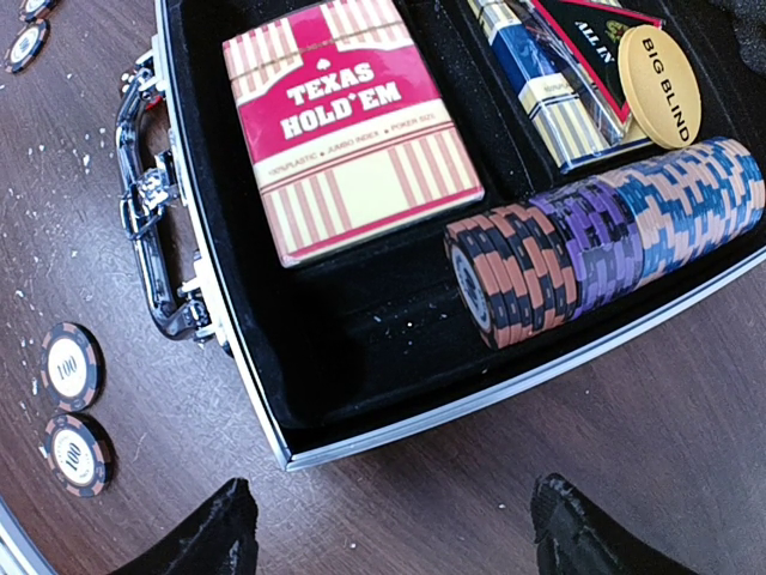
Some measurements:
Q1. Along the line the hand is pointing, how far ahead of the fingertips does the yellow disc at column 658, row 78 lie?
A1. About 6.6 centimetres.

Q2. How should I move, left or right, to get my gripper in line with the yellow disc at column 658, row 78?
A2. Right.

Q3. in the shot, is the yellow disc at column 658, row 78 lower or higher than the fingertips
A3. Higher.

